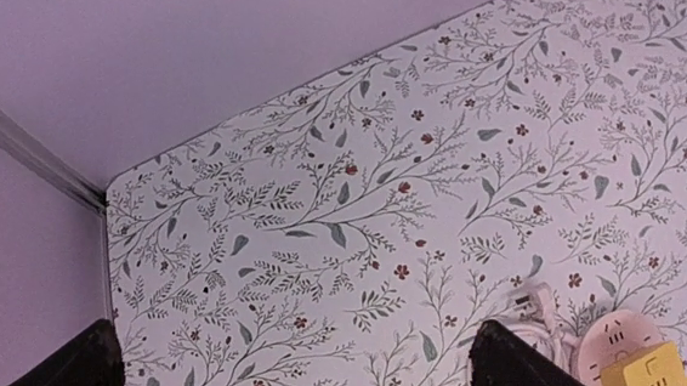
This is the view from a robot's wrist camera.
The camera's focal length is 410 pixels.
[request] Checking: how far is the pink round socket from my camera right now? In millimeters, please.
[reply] 289
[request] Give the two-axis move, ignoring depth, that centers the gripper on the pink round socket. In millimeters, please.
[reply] 315 right, 208 down
